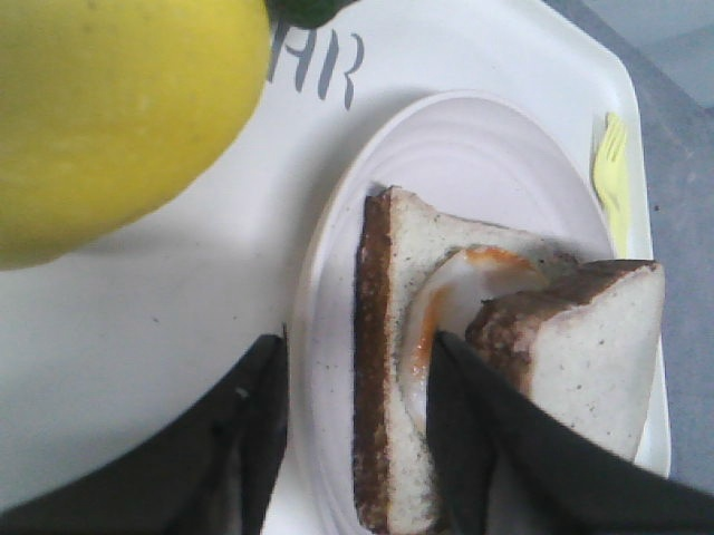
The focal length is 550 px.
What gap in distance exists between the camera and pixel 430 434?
11.9 cm

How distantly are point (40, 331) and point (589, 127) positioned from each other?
12.02 inches

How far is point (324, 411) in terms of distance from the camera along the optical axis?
0.559 ft

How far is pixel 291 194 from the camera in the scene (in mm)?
176

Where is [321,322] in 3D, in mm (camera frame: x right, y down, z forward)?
(-11, 25, 171)

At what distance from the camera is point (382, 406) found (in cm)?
16.0

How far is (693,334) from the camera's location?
0.422 m

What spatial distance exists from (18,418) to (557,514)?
0.372ft

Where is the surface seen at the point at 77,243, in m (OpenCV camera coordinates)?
(-0.053, 0.000, 0.104)

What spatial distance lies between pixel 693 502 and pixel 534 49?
274 mm

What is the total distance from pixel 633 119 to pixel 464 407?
1.066ft

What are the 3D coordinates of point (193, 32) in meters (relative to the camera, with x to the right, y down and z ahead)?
(-0.027, -0.035, 0.092)

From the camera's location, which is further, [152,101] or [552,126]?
[552,126]

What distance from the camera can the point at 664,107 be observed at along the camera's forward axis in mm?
436

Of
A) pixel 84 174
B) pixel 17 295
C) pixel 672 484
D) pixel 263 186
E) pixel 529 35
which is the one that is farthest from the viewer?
pixel 529 35

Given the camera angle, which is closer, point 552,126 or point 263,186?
point 263,186

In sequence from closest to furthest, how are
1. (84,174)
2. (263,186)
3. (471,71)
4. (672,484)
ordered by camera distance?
(672,484) < (84,174) < (263,186) < (471,71)

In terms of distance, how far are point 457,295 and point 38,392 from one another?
0.378 feet

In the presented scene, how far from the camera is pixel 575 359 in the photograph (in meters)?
0.166

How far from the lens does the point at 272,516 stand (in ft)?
0.523

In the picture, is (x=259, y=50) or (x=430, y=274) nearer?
(x=259, y=50)

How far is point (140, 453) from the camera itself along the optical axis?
73 millimetres
